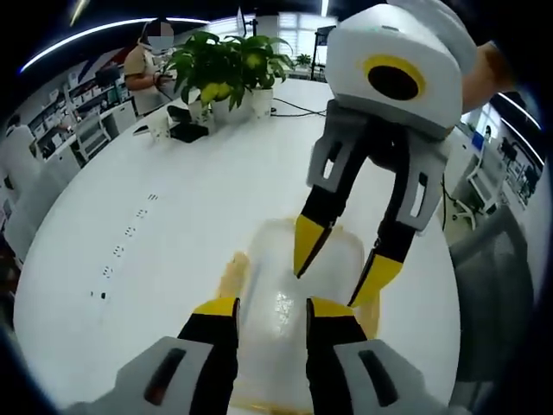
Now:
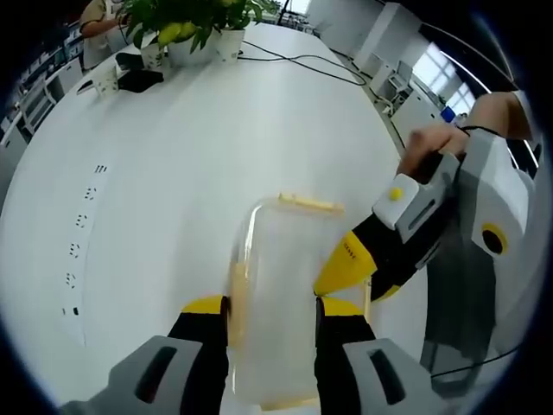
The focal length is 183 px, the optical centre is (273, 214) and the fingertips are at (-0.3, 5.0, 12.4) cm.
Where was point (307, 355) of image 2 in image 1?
[302, 357]
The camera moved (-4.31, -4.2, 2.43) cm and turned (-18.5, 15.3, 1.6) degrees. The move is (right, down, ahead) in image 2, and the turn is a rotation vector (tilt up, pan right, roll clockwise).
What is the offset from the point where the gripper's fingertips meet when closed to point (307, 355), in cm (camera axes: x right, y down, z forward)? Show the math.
Match in image 1: (302, 357)
Lens distortion: too large to triangulate
Estimated depth: about 16.3 cm
Right of the camera: about 4.0 cm
Down from the camera: about 16.3 cm
Offset = (right, down, depth) - fingertips = (4.0, 16.3, 16.3) - (-0.3, 5.0, 12.4) = (4.3, 11.3, 3.9) cm
Would the fingertips close on that exact spot? no
